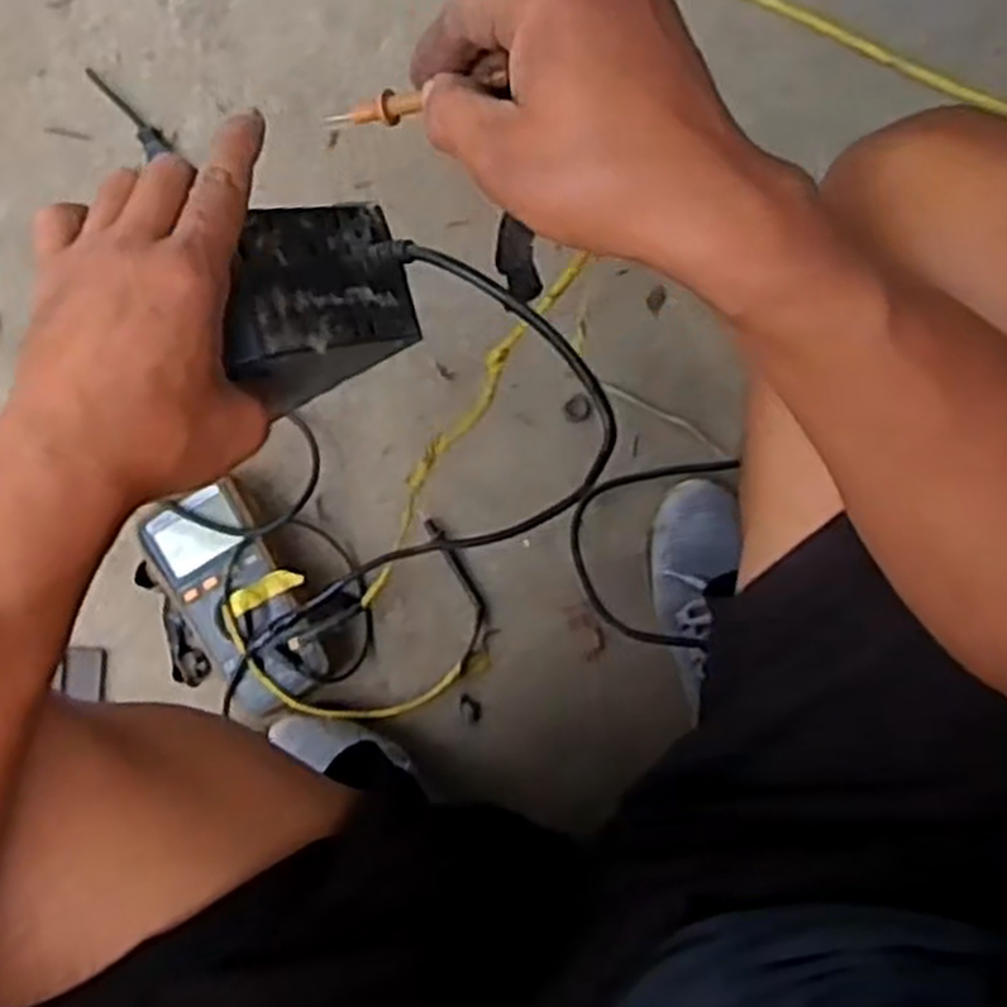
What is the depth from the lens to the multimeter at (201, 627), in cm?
75.1
